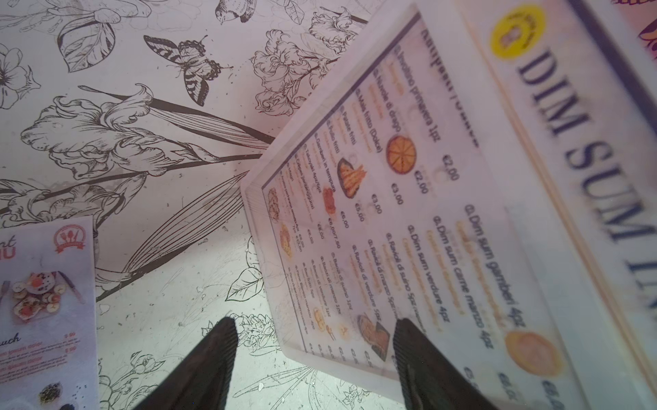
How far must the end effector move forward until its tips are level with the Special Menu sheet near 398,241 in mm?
26 millimetres from the fingertips.

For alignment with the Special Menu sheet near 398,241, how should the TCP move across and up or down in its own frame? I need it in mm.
Shift 37 millimetres to the right and 24 millimetres up.

